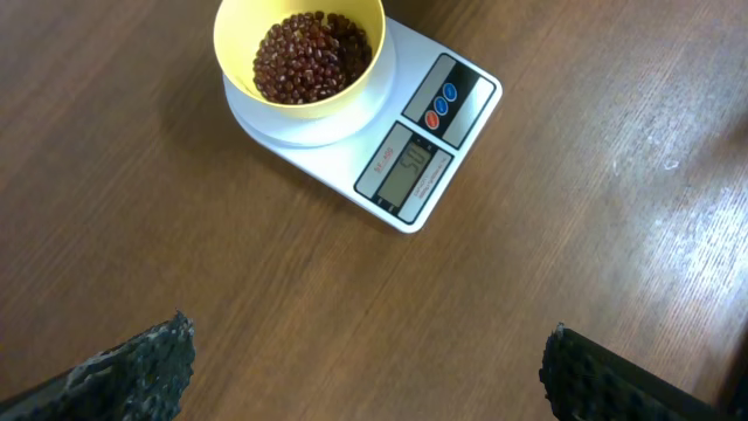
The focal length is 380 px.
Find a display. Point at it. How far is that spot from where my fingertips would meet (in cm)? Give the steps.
Where the fingertips would meet: pixel (371, 346), depth ~ 9.5 cm
Display: pixel (406, 171), depth ~ 30.4 cm
Ahead = object depth - fingertip depth = 30.4 - 9.5 = 20.9 cm
Right of the fingertips ~ 2.6 cm
Down from the fingertips ~ -6.6 cm
Straight-line distance = sqrt(ahead**2 + right**2 + down**2) = sqrt(20.9**2 + 2.6**2 + (-6.6)**2) = 22.1 cm
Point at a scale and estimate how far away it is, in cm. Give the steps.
Location: (382, 151)
Opposite edges: (310, 174), (402, 24)
Span in pixels = sqrt((402 - 310)**2 + (174 - 24)**2) = 176 px
Actual span ~ 15.2 cm
Distance from the camera = focal length * actual span / span in pixels = 380 * 15.2 / 176 = 32.8 cm
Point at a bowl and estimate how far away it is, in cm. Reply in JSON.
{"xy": [248, 16], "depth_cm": 28.4}
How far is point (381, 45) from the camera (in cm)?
25.4
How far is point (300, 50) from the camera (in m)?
0.293
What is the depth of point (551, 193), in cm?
31.4
